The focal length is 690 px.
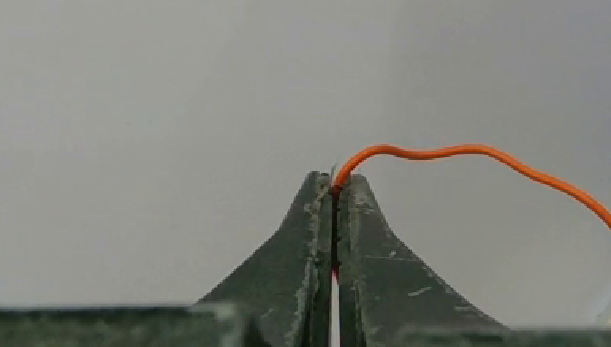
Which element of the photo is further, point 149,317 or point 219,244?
point 219,244

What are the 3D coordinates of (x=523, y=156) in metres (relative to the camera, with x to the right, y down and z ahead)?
(0.264, -0.021, 0.819)

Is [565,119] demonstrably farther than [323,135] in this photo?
Yes

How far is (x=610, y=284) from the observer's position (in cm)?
90.0

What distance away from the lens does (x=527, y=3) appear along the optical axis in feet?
2.58

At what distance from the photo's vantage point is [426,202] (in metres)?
0.78

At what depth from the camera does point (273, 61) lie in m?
0.68

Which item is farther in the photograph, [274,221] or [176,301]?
[274,221]

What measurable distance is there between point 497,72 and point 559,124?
11.6cm

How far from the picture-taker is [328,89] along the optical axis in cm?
71.2

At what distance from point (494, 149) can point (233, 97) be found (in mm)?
323

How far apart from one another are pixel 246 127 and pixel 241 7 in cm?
11.9

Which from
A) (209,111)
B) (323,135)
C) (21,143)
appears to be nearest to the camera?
(21,143)

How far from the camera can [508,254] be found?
32.78 inches

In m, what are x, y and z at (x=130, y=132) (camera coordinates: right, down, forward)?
(-0.163, -0.039, 0.646)

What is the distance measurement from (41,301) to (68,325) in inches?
25.85

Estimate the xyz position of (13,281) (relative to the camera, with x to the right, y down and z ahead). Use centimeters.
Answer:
(-26.0, 9.4, 63.3)

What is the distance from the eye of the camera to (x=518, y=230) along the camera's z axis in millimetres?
833

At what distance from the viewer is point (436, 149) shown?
0.77m

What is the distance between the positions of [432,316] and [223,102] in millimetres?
606

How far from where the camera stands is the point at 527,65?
0.80 meters

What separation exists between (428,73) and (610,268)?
386 millimetres

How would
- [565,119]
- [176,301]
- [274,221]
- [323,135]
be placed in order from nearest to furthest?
1. [176,301]
2. [274,221]
3. [323,135]
4. [565,119]
